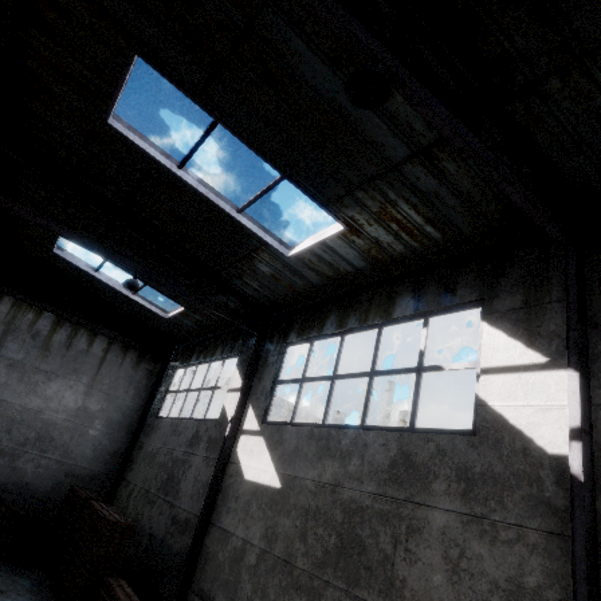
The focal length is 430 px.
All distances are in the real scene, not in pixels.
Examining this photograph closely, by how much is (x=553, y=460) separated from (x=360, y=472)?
3038 millimetres

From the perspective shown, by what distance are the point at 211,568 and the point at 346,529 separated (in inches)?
163

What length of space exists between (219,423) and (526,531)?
8.58 meters

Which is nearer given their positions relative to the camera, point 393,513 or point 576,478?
point 576,478

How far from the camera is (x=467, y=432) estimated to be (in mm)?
6043

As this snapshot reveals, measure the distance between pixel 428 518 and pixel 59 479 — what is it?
47.5 ft

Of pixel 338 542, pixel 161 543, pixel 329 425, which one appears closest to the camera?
pixel 338 542

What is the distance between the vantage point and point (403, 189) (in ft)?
22.0

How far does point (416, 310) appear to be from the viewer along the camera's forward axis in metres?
7.78

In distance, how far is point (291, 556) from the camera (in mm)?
7576

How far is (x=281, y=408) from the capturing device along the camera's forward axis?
136ft

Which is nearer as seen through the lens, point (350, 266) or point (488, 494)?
point (488, 494)

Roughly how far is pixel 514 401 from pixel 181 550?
8.86m

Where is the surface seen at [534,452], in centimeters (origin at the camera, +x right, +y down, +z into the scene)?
(273, 176, 519)

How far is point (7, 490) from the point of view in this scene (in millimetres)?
14454

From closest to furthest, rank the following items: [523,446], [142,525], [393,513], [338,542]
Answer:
1. [523,446]
2. [393,513]
3. [338,542]
4. [142,525]

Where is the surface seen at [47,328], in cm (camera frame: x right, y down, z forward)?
(-960, 101, 1602)

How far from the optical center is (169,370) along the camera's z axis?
17.8 metres

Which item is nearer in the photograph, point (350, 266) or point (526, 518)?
point (526, 518)

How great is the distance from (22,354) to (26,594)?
27.0ft

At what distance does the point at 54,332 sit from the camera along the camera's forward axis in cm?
1612

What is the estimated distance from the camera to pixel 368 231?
25.7 feet

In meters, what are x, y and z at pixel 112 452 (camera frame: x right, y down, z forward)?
(-7.27, 5.81, 16.54)
